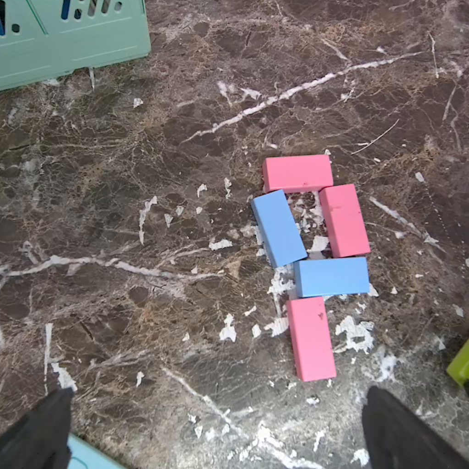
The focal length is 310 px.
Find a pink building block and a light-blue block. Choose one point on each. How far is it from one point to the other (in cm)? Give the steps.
Pink building block: at (347, 234), depth ≈ 26.9 cm
Light-blue block: at (326, 276), depth ≈ 26.0 cm
Difference across the image ≈ 4.0 cm
Depth difference = 26.9 − 26.0 = 0.9 cm
Straight-line distance = √(difference across the image² + depth difference²) = √(4.0² + 0.9²) = 4.1 cm
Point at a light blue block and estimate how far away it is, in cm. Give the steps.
Location: (283, 244)
Opposite edges: (265, 194), (290, 263)
Size in the image = √((290 − 265)² + (263 − 194)²) = 73 px
Real size ≈ 6.0 cm
Depth = focal length × real size / size in the image = 310 × 6.0 / 73 = 25.5 cm
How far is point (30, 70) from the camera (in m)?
0.275
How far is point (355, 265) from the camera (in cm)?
26.3
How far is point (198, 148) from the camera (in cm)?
29.1
